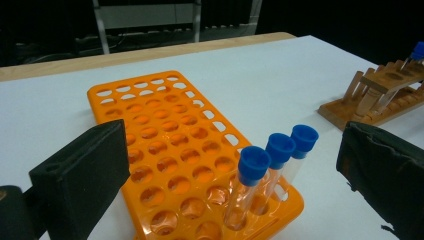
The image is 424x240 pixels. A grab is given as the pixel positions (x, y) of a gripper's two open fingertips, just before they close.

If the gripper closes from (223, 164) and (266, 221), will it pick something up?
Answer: Yes

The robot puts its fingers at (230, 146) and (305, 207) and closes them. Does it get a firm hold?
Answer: No

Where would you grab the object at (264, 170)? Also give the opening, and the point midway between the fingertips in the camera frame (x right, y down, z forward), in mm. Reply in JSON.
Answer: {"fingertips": [[223, 164], [271, 218]], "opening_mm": 44, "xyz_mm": [20, 42, 134]}

